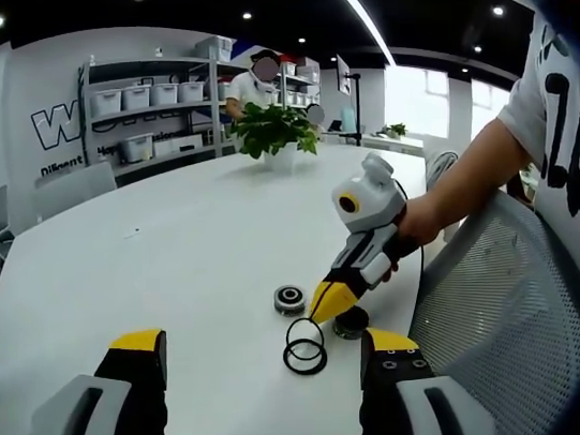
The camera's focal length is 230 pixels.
Depth-wise, of the potted plant at (274, 131) and the point at (225, 304), the nearer is the point at (225, 304).
The point at (401, 139) has a depth from the camera of 349.1 cm.
The segment joining the potted plant at (274, 131) and the point at (118, 158) has a length of 221.1 cm.
